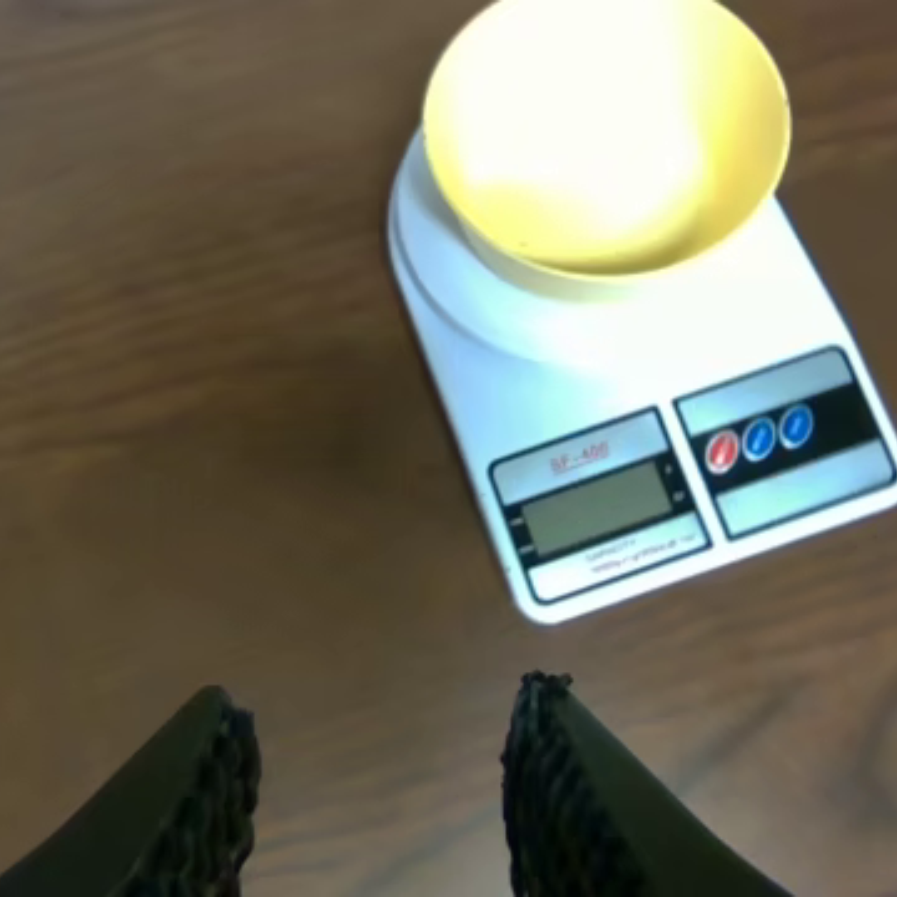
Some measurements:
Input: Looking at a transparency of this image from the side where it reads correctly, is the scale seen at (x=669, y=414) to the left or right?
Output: Right.
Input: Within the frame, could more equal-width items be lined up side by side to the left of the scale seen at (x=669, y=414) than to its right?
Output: Yes.
